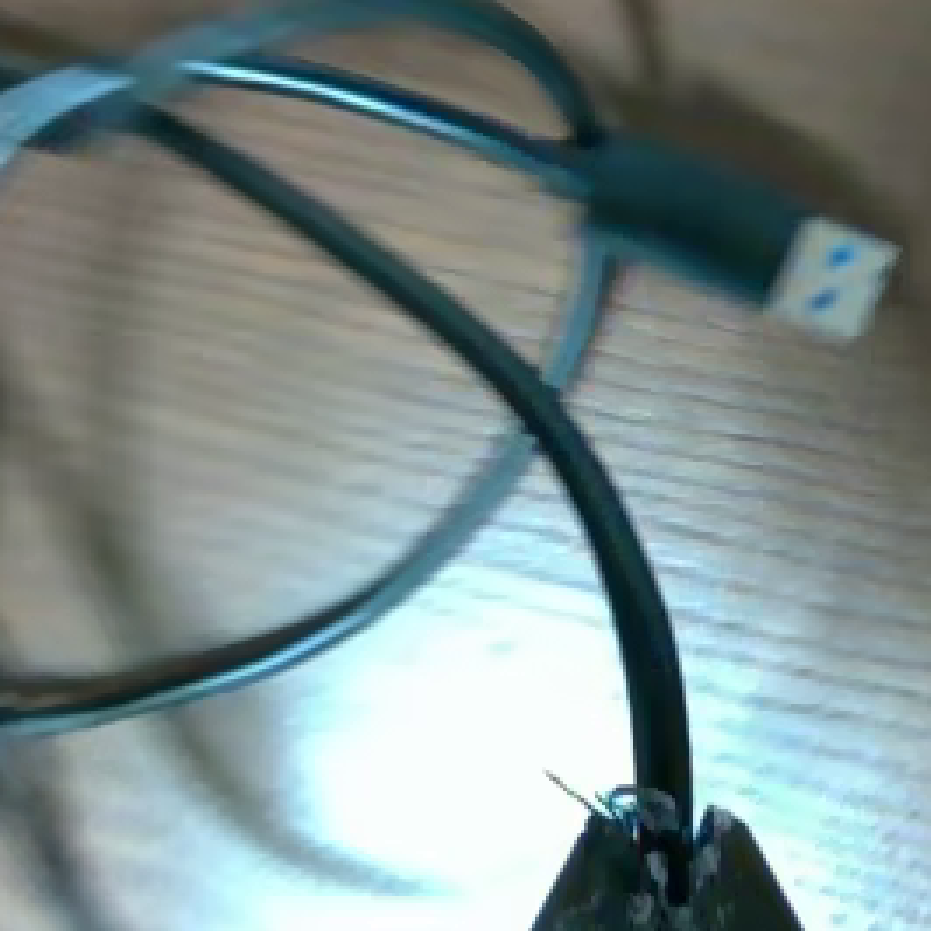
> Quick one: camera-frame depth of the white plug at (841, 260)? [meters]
0.156 meters.
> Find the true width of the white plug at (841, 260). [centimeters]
1.4 centimeters.
